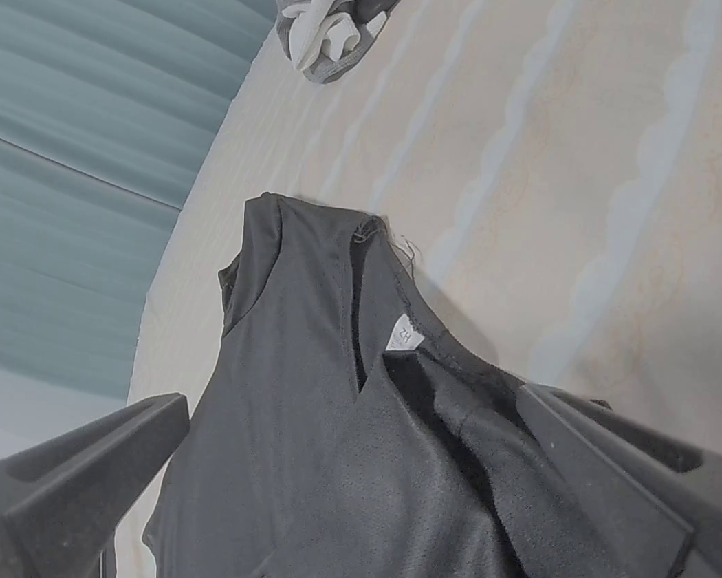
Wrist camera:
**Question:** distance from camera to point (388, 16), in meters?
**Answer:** Roughly 0.293 m.

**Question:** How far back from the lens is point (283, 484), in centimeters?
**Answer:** 23.7 cm or so.

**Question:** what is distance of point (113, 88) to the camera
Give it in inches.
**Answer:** 45.6 in, roughly.

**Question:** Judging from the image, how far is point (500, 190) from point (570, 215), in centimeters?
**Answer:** Somewhere around 3.9 cm.

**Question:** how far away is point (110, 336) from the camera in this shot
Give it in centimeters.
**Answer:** Close to 192.1 cm.

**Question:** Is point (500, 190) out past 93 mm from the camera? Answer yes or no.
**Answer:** Yes

